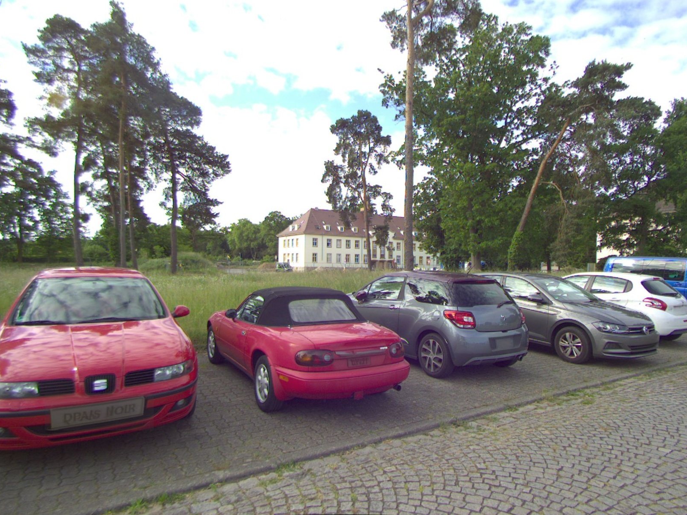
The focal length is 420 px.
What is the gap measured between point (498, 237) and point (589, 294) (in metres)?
37.1

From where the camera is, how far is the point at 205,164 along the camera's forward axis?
4758 centimetres

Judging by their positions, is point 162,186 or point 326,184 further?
point 326,184

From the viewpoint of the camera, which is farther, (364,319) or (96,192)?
(96,192)

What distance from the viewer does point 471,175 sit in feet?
150

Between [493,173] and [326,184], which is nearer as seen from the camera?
[493,173]

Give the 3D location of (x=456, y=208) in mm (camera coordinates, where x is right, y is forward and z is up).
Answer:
(12518, 46900, 5197)

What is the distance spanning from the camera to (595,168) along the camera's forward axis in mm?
37121

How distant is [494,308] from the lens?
6005mm

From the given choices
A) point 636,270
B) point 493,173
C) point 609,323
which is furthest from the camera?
point 493,173

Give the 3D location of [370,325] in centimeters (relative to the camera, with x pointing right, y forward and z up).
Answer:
(31, 477, -74)

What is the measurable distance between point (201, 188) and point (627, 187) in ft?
156

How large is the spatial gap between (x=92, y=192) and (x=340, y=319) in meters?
53.3

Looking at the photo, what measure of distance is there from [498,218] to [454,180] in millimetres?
6135

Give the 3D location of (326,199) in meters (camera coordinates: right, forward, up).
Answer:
(-2.31, 56.59, 7.47)

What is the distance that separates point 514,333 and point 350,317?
8.54 ft

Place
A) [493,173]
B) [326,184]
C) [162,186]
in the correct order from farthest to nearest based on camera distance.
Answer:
[326,184] > [493,173] > [162,186]

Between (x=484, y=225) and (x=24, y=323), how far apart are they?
45434mm

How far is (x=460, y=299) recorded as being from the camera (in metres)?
5.86

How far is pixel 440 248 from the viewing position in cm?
7282

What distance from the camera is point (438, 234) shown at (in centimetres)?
7341

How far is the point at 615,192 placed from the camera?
158 ft

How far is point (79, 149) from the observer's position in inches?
1491
